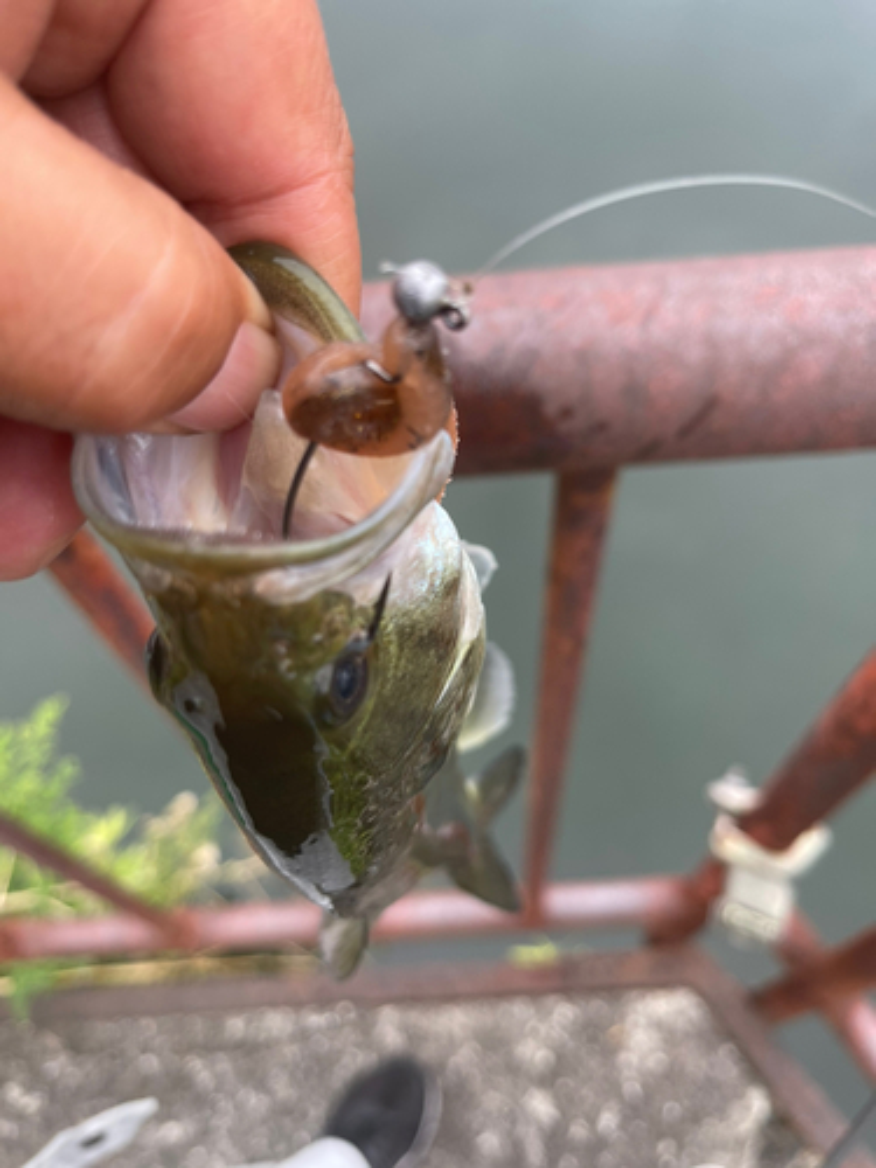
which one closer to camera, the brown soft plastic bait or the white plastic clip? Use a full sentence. From the camera's viewpoint, the closer of the brown soft plastic bait and the white plastic clip is the brown soft plastic bait.
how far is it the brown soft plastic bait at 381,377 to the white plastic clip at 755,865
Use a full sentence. The brown soft plastic bait at 381,377 and the white plastic clip at 755,865 are 29cm apart.
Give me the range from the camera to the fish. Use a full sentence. The depth of the fish is 13cm.
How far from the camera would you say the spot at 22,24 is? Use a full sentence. The depth of the spot at 22,24 is 12cm.
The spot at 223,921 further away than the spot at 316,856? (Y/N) Y
